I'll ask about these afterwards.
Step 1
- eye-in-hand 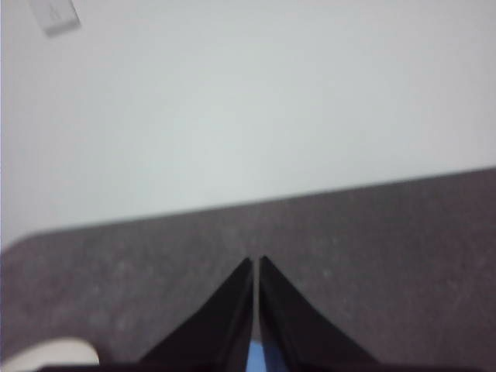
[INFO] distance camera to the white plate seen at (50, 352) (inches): 19
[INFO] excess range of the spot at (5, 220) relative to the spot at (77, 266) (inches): 8
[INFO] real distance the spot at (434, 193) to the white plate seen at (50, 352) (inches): 27
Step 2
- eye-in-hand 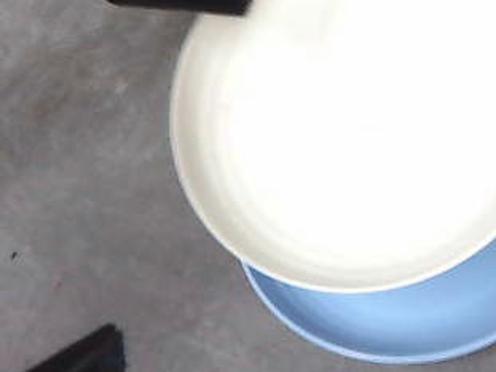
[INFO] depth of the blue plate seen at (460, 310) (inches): 14
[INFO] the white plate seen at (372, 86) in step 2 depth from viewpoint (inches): 14
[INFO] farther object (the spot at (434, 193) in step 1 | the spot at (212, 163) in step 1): spot at (212, 163) in step 1
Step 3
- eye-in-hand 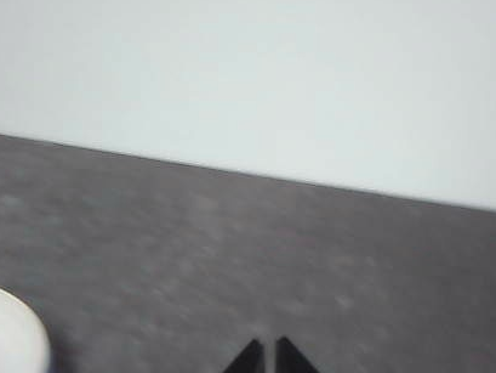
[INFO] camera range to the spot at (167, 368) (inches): 16
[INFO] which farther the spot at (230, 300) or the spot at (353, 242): spot at (353, 242)
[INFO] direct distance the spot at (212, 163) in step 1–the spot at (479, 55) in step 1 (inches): 22
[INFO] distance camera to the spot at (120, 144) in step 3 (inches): 32
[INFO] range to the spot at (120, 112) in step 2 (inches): 20
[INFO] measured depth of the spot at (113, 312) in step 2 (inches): 17
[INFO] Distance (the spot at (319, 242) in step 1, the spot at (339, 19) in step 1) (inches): 16
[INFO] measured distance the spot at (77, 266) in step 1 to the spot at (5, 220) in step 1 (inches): 15
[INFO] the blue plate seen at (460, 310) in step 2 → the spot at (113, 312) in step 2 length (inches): 8
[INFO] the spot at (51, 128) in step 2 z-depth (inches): 21
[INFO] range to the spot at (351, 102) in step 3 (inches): 27
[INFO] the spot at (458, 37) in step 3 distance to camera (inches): 25
